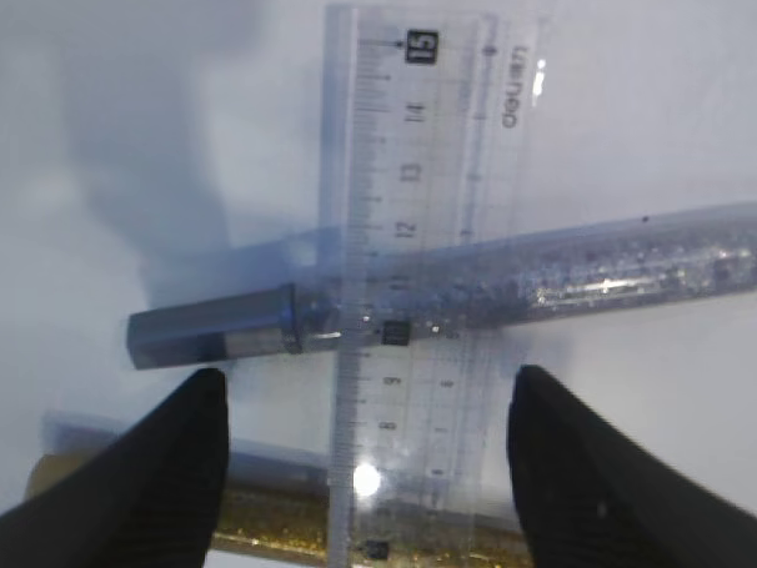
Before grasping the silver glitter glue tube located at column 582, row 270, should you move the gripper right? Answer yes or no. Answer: Yes.
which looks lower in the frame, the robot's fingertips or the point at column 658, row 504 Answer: The point at column 658, row 504.
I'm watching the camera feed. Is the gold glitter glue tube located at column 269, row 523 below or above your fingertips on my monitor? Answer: Below.
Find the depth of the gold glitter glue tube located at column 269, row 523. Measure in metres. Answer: 0.131 m.
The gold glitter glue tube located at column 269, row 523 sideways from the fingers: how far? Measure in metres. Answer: Left 0.021 m.
